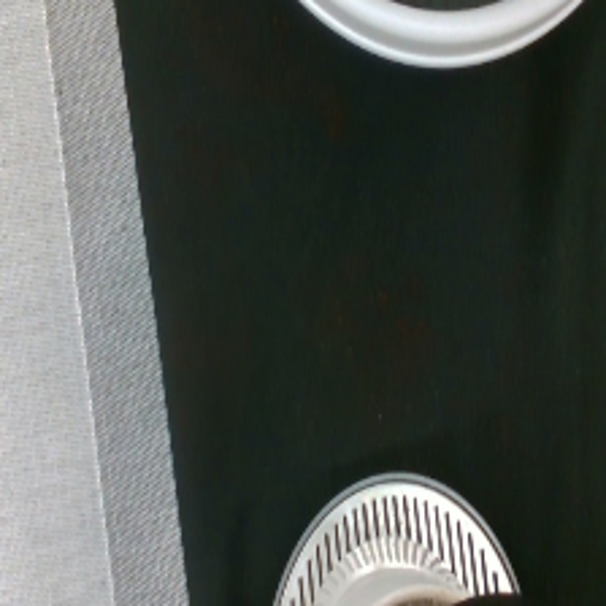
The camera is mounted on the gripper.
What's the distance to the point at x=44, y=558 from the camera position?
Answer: 388 mm, roughly.
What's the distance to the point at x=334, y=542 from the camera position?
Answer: 370 mm, roughly.
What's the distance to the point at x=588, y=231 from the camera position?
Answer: 416 mm, roughly.
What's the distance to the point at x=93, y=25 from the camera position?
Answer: 411 mm, roughly.
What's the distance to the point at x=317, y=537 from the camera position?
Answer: 371 mm, roughly.
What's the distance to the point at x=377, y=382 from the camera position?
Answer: 403 mm, roughly.
